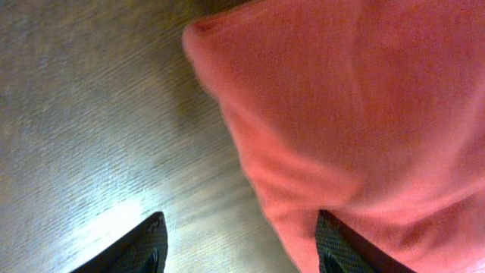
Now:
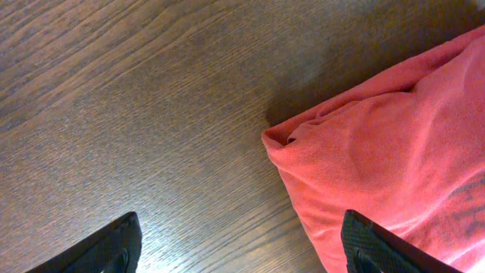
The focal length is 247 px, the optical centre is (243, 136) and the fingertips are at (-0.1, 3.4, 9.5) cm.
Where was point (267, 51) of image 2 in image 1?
out of view
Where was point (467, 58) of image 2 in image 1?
out of view
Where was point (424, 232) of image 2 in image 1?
[450, 217]
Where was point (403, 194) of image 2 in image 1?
[444, 155]
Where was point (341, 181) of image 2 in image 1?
[325, 121]
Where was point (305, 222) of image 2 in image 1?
[259, 191]
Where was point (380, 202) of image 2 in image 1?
[400, 165]
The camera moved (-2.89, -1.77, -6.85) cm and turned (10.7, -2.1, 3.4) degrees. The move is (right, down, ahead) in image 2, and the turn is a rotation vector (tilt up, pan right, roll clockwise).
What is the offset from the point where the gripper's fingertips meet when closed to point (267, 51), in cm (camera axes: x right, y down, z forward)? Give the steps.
Same point in image 1: out of view, so can't triangulate
Depth by eye ≈ 15.2 cm
Right of the camera = (x - centre x) × depth / focal length = (267 - 243) × 15.2 / 247 = 1.5 cm
Down from the camera = (y - centre y) × depth / focal length = (51 - 136) × 15.2 / 247 = -5.2 cm
From the fingertips = (right, down, depth) - fingertips = (1.5, -5.2, 15.2) - (-0.1, 3.4, 9.5) = (1.6, -8.6, 5.7) cm
Would closing now pinch that exact spot? no
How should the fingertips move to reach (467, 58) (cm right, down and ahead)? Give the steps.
Same point in image 1: out of view, so can't triangulate
Depth by eye ≈ 14.3 cm
Right of the camera ≈ 13.1 cm
Down from the camera ≈ -4.6 cm
From the fingertips = (right, down, depth) - fingertips = (13.1, -4.6, 14.3) - (-0.1, 3.4, 9.5) = (13.2, -8.0, 4.8) cm
Would closing now pinch that exact spot? no
